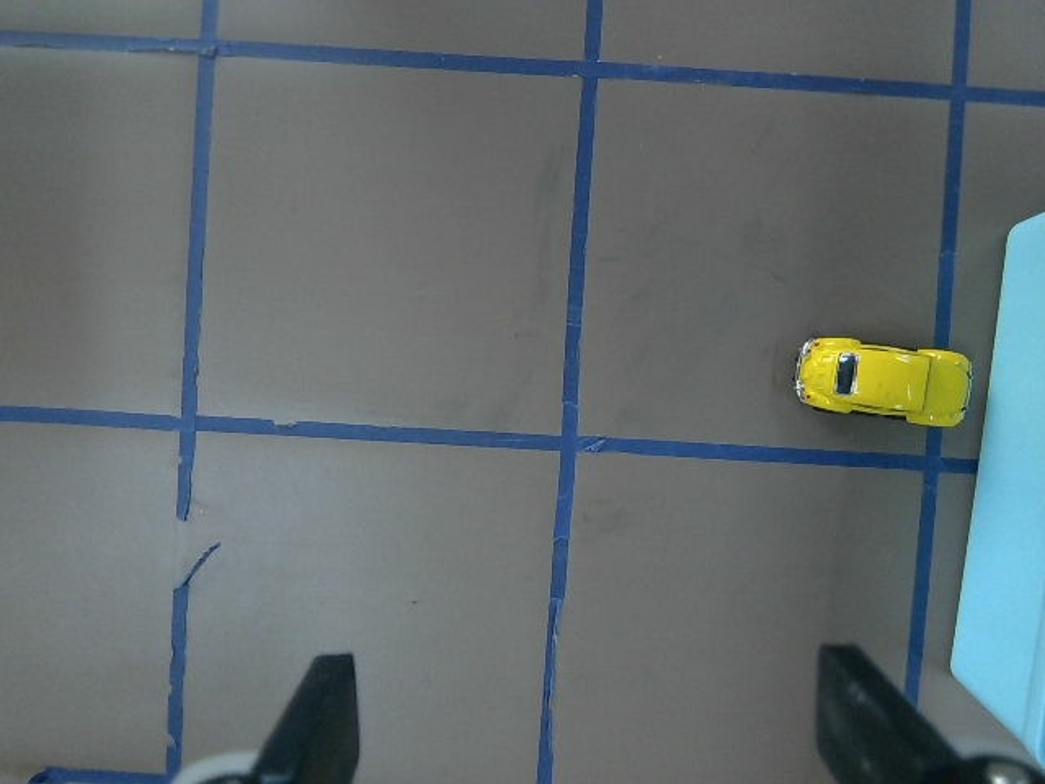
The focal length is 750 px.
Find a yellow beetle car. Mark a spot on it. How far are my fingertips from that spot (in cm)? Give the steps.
Where the fingertips would meet: pixel (583, 671), depth ≈ 16.0 cm
Yellow beetle car: pixel (843, 374), depth ≈ 45.8 cm
Forward = object depth - fingertip depth = 45.8 - 16.0 = 29.8 cm
Right of the fingertips ≈ 17.8 cm
Down from the fingertips ≈ -6.8 cm
Distance = √(forward² + right² + down²) = √(29.8² + 17.8² + (-6.8)²) = 35.4 cm
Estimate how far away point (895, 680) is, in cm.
50.2
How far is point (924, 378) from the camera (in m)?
0.45
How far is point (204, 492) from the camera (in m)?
0.49
